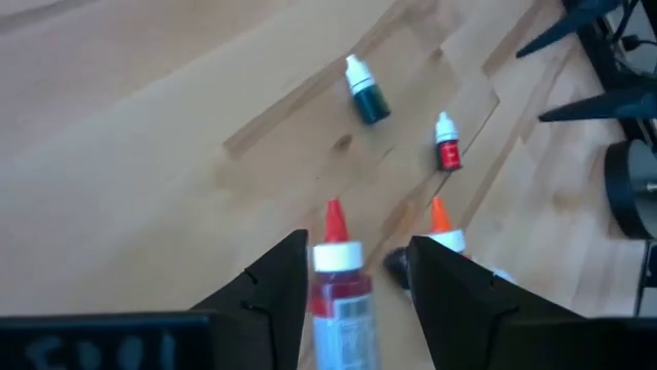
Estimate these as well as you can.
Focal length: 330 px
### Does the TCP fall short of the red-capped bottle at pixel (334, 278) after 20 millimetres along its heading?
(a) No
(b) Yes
b

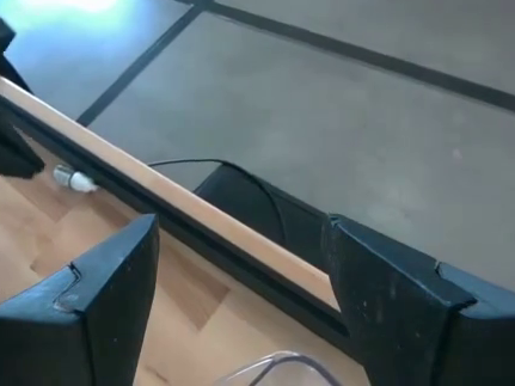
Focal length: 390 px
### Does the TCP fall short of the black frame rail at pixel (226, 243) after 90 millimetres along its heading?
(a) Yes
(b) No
a

